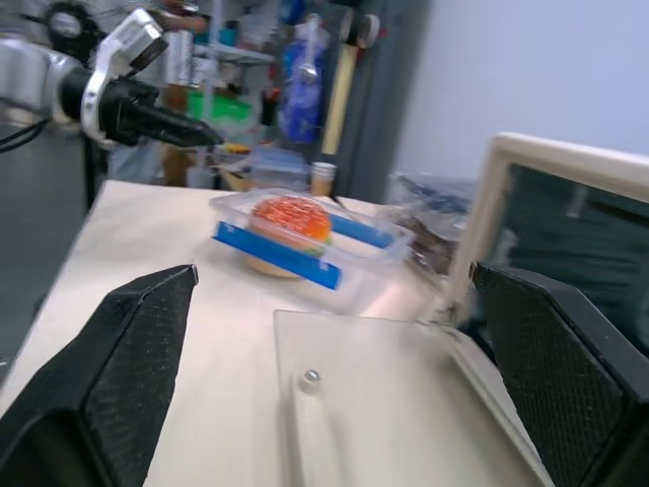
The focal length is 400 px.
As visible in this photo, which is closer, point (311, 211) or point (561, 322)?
point (561, 322)

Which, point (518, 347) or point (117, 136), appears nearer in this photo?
point (518, 347)

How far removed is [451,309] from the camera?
1.065 feet

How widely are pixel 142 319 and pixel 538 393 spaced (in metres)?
0.074

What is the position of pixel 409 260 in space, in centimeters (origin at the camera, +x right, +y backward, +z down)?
(11.7, -52.0, 2.3)

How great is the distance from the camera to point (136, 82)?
1.202 feet

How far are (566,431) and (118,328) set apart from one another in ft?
0.254

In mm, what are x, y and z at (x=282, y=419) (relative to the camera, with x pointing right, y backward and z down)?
(-24, -255, 114)

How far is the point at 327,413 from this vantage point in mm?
259

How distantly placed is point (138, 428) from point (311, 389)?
217mm

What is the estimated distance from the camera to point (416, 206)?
21.34 inches

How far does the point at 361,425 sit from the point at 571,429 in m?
0.209

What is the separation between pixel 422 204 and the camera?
52.6cm

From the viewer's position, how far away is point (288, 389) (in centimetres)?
27.6

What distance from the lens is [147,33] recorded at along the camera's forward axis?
349 mm

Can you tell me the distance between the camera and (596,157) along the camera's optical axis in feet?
0.673

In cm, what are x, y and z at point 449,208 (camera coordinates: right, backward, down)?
(15.7, -48.0, -4.1)

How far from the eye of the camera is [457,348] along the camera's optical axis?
0.302 m

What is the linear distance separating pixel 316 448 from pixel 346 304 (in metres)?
0.186

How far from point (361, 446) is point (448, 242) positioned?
0.889 feet

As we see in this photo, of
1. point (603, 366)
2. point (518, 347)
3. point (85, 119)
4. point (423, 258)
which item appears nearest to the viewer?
point (603, 366)

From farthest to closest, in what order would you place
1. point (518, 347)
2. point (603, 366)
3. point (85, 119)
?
point (85, 119), point (518, 347), point (603, 366)

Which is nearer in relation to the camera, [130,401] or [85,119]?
[130,401]
